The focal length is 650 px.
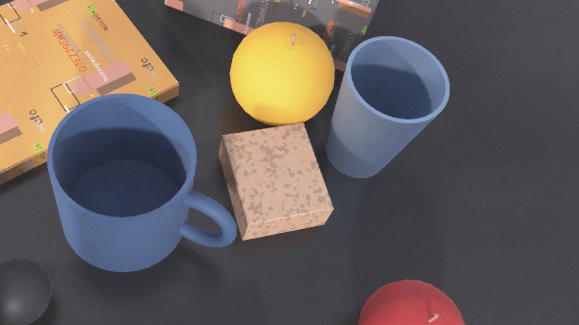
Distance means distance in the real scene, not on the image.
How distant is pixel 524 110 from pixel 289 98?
23.2cm

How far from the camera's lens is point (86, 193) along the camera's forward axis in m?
0.459

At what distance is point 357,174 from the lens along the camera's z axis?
51.0cm

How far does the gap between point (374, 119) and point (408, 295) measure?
11.3 cm

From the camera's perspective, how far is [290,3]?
1.690 ft

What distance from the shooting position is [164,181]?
0.476 metres

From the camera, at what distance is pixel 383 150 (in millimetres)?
466

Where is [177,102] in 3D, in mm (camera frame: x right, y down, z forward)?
(-89, -48, 516)

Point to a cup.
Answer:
(393, 92)

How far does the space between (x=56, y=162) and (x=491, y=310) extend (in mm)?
321

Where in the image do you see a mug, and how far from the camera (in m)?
(128,178), 0.471 m

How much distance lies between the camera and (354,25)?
1.690ft

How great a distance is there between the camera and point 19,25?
1.646 feet

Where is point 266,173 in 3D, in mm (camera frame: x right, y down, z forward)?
(-16, 8, 467)

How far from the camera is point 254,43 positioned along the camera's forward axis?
0.475m
